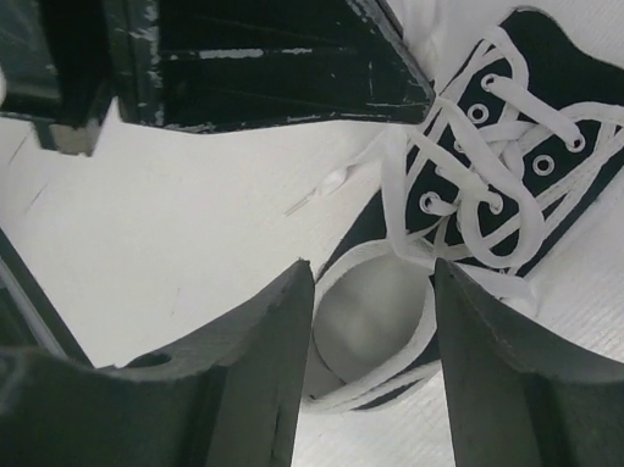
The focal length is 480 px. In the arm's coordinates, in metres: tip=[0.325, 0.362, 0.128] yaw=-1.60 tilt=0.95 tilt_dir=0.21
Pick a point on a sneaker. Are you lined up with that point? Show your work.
Sneaker: pixel (551, 117)
Spot straight below the gripper: (407, 262)
Offset right in the picture ~ 0.054 m
Offset up in the picture ~ 0.059 m
Picture right, in the arm's axes = (cos(yaw), sin(yaw)) = (cos(-1.60), sin(-1.60)) = (-0.029, -1.000)
Picture up, in the arm's axes = (-sin(yaw), cos(yaw)) = (1.000, -0.029)
Move = offset right * picture right + offset up * picture up = 0.054 * (-0.029, -1.000) + 0.059 * (1.000, -0.029) = (0.057, -0.056) m
New position = tip + move = (0.325, 0.362) + (0.057, -0.056) = (0.382, 0.306) m
Distance to move = sqrt(0.057**2 + (-0.056)**2) = 0.080 m
Lined up (within 0.02 m)? 0.080 >= 0.02, so no
